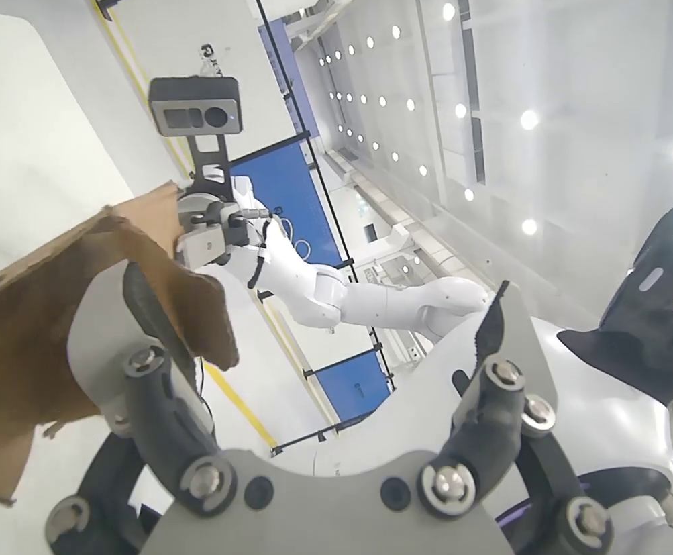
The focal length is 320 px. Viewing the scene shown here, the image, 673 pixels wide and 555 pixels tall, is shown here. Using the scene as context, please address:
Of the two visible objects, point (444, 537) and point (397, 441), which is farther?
point (397, 441)

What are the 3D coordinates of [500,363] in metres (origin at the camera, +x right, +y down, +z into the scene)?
(0.043, 0.022, 0.084)

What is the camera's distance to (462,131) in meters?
5.301

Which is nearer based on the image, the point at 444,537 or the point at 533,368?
the point at 444,537

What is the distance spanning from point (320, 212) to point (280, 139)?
0.746m

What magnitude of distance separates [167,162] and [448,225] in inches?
215.17

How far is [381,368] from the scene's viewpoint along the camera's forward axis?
147.15 inches

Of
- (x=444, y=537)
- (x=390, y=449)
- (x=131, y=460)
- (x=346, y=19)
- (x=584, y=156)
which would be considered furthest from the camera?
(x=346, y=19)

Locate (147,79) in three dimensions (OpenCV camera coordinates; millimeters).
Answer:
(-1477, -1549, 2363)

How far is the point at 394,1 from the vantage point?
208.48 inches

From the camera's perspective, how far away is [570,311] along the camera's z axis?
478.0 centimetres

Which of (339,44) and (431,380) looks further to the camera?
(339,44)

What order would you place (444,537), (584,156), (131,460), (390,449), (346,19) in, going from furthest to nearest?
1. (346,19)
2. (584,156)
3. (390,449)
4. (131,460)
5. (444,537)

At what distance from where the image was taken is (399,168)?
7.298 meters

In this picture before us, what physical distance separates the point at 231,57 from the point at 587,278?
5.046 metres

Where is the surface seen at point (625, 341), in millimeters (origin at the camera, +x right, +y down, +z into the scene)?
(397, 88, 430)

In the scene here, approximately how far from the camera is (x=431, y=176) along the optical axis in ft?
21.614

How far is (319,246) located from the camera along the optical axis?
3228 mm

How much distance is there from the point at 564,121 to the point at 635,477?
188.22 inches

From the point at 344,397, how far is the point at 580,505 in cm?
402.1

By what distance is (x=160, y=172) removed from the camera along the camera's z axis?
2309 millimetres

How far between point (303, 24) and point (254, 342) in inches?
262.00

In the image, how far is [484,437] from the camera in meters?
0.066
